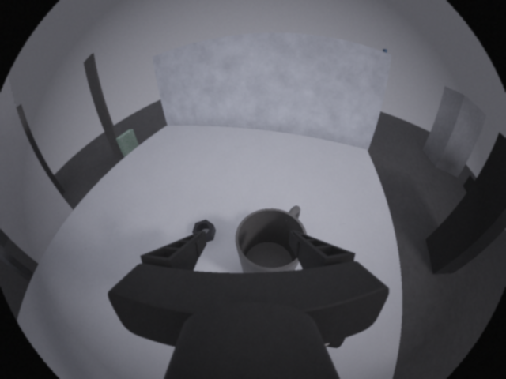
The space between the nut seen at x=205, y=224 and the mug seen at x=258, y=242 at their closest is 55 mm.
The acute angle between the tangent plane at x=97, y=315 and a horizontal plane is 0°.
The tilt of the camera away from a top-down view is 46°.
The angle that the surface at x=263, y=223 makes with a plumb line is 0°.
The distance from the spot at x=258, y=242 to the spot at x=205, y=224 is 90 mm.
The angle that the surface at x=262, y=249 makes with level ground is 0°.
